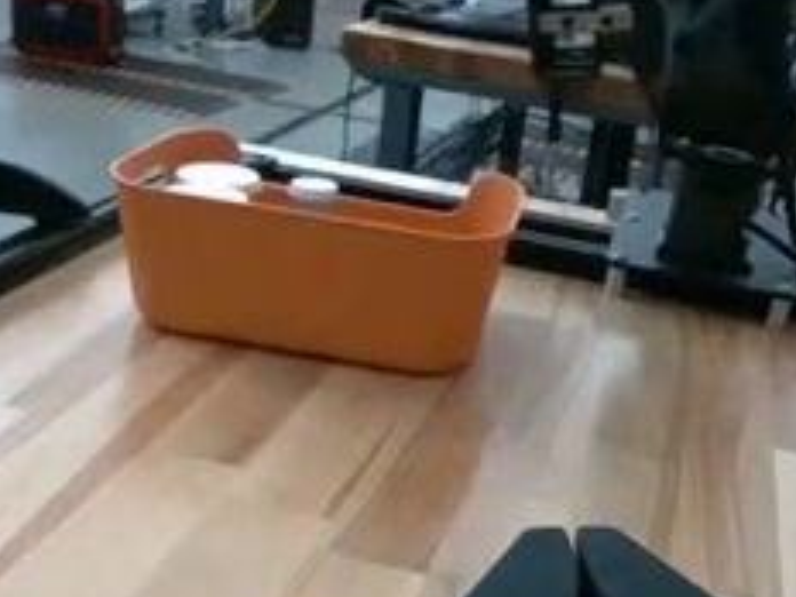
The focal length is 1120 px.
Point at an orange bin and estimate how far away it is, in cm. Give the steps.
Pixel: (355, 279)
Endpoints: (122, 221), (495, 281)
Apparent size = √((495 - 122)² + (281 - 221)²) = 378 px
Physical size ≈ 18.2 cm
Depth = focal length × physical size / apparent size = 1120 × 18.2 / 378 = 53.9 cm
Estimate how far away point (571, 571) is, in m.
0.093
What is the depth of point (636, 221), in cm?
79.4
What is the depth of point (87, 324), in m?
0.561
